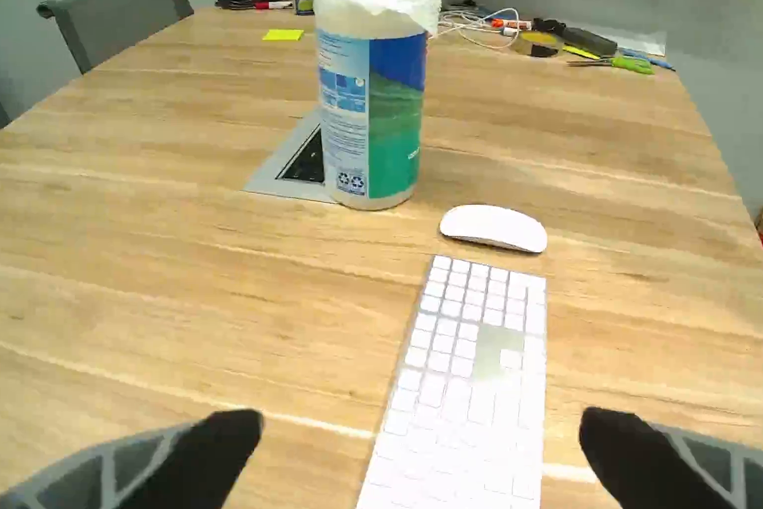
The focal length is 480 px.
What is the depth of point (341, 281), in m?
0.451
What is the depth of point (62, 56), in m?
1.520
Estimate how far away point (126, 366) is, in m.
0.365
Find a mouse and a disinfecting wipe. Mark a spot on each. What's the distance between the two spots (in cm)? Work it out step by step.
Mouse: pixel (474, 221), depth ≈ 50.6 cm
Disinfecting wipe: pixel (373, 27), depth ≈ 39.9 cm
Offset across the image ≈ 18.2 cm
Depth offset = 50.6 − 39.9 = 10.7 cm
Distance = √(offset across the image² + depth offset²) = √(18.2² + 10.7²) = 21.1 cm
